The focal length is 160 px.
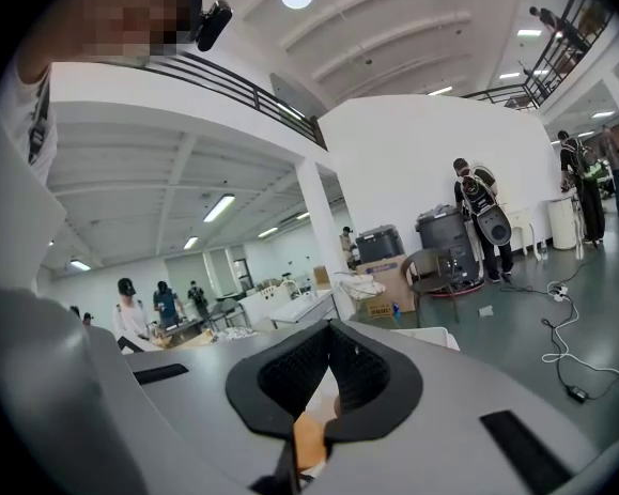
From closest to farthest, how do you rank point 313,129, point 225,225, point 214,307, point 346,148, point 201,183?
point 201,183 → point 346,148 → point 313,129 → point 214,307 → point 225,225

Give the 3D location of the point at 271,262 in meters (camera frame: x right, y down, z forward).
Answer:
(-1.430, 0.557, 5.950)

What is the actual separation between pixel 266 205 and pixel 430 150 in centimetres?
369.0

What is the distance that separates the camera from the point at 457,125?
142.3 centimetres

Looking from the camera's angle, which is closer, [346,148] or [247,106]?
[247,106]

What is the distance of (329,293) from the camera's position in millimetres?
1887

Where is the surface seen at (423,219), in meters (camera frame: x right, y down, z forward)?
(1.255, -0.304, 1.511)

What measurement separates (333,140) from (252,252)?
15.055 feet

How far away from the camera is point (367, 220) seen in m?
2.48

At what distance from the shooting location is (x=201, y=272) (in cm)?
484.2

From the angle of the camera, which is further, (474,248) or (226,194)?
(226,194)

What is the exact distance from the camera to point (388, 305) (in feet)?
5.43

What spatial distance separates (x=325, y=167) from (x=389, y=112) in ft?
4.68

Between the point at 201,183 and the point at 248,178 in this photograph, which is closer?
the point at 201,183

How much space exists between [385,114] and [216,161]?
2632mm

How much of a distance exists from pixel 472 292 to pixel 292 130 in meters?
2.97

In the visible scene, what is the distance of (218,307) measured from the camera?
11.021 ft

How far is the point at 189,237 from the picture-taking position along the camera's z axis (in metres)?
3.74

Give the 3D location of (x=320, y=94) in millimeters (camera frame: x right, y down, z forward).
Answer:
(194, -4234, 3439)

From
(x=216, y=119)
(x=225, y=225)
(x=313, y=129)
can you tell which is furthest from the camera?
(x=225, y=225)

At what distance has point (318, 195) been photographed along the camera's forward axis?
2011 mm

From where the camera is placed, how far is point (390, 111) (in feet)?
6.29

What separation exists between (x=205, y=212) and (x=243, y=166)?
1.55m
